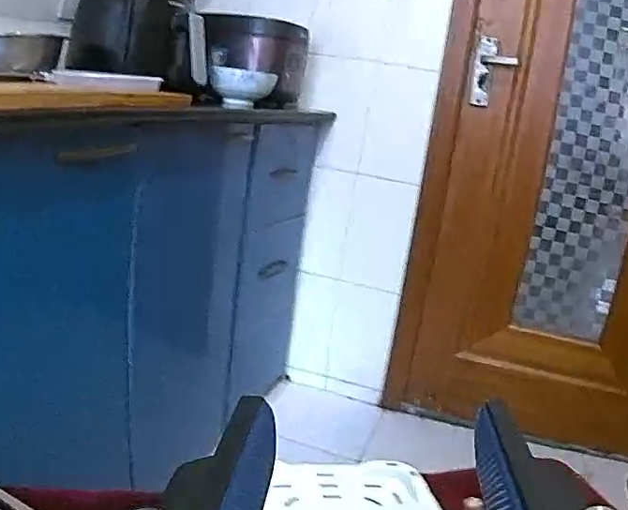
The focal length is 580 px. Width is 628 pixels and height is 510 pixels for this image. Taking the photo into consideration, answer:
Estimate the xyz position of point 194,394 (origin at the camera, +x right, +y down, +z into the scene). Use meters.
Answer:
(-0.250, 0.284, 1.151)

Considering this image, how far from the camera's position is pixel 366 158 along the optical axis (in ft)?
4.962

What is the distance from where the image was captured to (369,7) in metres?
1.420

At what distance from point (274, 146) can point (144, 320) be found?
20.55 inches

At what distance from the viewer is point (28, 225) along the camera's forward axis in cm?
62.6

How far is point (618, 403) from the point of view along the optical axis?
1400 mm

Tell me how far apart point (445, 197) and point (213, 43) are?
70.0cm

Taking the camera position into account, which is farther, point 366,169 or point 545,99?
point 366,169

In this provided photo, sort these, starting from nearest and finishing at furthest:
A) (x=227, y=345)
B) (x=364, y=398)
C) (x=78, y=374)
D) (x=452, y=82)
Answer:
(x=78, y=374), (x=227, y=345), (x=452, y=82), (x=364, y=398)

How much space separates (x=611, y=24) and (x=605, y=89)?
0.566 ft

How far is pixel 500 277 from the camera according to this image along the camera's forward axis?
1.454 metres

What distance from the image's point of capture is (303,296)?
1656 mm

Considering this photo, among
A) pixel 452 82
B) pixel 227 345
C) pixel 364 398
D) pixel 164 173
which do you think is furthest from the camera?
pixel 364 398

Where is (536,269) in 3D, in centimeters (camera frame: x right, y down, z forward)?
(57.8, 3.7, 142.6)

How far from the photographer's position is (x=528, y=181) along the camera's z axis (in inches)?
54.33

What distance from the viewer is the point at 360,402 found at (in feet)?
5.437

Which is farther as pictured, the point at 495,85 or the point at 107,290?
the point at 495,85

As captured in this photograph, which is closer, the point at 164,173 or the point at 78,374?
the point at 78,374

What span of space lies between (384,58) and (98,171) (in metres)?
0.936

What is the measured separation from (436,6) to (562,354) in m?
0.987

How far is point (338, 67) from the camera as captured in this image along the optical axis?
148.3 centimetres

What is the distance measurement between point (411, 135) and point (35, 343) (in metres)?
1.079

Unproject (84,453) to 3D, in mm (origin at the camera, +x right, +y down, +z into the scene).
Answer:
(-364, 303, 813)
